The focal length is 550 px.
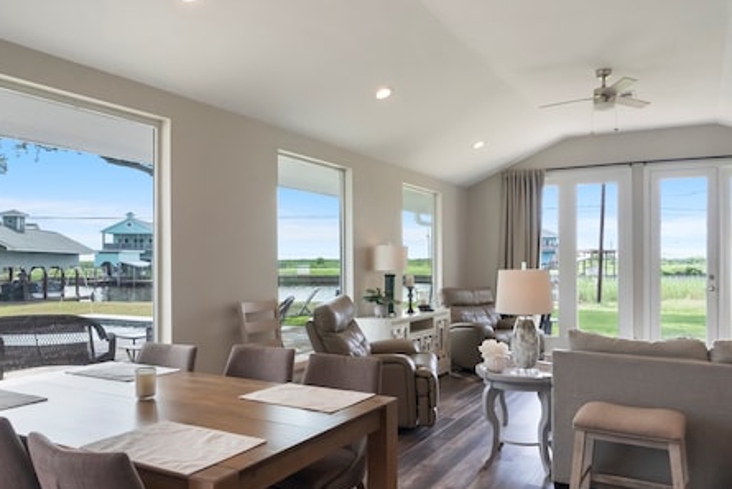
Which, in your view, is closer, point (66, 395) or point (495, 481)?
point (66, 395)

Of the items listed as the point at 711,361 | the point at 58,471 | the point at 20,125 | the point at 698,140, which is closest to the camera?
the point at 58,471

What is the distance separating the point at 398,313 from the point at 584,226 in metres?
3.12

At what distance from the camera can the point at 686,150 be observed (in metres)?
6.73

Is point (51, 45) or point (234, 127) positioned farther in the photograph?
point (234, 127)

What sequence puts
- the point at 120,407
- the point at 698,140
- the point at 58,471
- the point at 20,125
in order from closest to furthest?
1. the point at 58,471
2. the point at 120,407
3. the point at 20,125
4. the point at 698,140

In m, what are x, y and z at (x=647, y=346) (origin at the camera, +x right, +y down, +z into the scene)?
(1.45, 0.53, 2.77)

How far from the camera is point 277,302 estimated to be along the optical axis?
4551 mm

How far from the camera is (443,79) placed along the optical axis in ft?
15.5

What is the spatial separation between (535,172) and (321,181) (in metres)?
3.52

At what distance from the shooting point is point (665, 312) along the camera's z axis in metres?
6.80

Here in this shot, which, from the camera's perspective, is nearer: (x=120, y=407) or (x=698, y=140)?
(x=120, y=407)

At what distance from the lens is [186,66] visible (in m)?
3.53

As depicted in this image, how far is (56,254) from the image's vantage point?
3318mm

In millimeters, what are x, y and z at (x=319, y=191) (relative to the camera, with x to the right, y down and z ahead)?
(-439, -504, 5424)

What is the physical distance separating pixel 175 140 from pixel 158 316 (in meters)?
1.18

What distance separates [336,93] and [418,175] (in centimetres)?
269

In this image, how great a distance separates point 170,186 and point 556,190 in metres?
5.49

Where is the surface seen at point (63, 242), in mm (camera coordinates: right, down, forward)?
(-1781, -5, 3355)

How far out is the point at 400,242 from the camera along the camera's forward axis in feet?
21.3

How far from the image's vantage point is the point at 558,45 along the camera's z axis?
4231 millimetres

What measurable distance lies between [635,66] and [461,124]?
1750 millimetres

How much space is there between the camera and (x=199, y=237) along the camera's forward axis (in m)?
3.94
